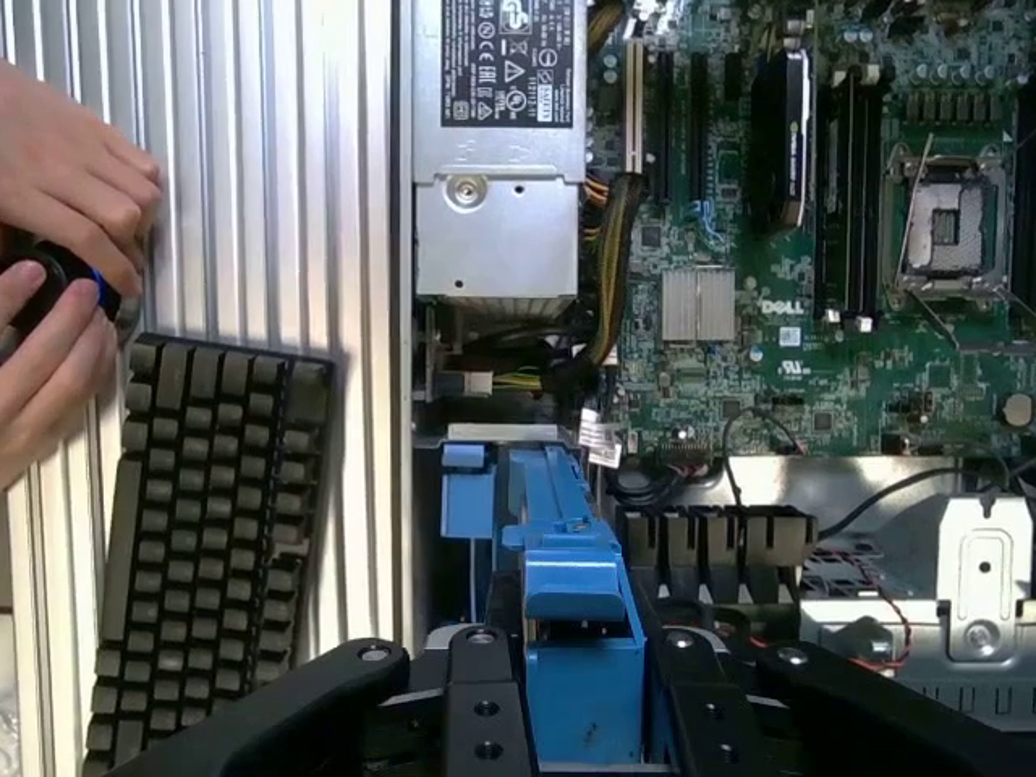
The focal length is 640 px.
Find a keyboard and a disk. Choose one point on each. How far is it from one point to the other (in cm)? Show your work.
Keyboard: pixel (203, 534), depth: about 39.1 cm
Disk: pixel (577, 624), depth: about 12.0 cm
Gap across the image: about 21.0 cm
Depth gap = 39.1 - 12.0 = 27.1 cm
Distance = sqrt(gap across the image^2 + depth gap^2) = sqrt(21.0^2 + 27.1^2) = 34.3 cm
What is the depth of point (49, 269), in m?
0.37
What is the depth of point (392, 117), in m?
0.41
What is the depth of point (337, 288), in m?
0.42
